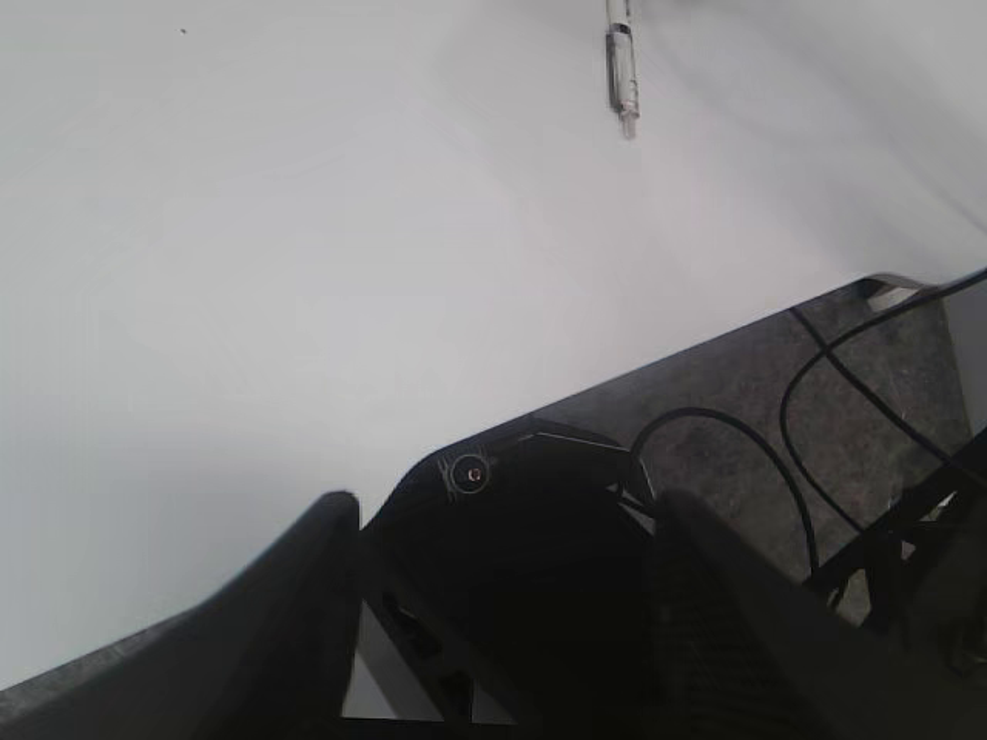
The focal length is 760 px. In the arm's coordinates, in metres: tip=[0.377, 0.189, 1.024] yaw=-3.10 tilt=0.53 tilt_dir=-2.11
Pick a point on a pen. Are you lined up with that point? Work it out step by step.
Pen: at (622, 68)
Where the gripper would land: (334, 445)
Offset right in the image ≈ 0.153 m
Offset up in the image ≈ 0.208 m
Image right, in the arm's axes = (cos(yaw), sin(yaw)) = (cos(-3.10), sin(-3.10)) = (-0.999, -0.042)
Image up, in the arm's axes = (-sin(yaw), cos(yaw)) = (0.042, -0.999)
Move = offset right × image right + offset up × image up = 0.153 × (-0.999, -0.042) + 0.208 × (0.042, -0.999) = (-0.144, -0.214) m
New position = tip + move = (0.377, 0.189) + (-0.144, -0.214) = (0.233, -0.025) m
Distance to move = √((-0.144)² + (-0.214)²) = 0.258 m
Lined up (within 0.02 m)? 0.258 ≥ 0.02, so no
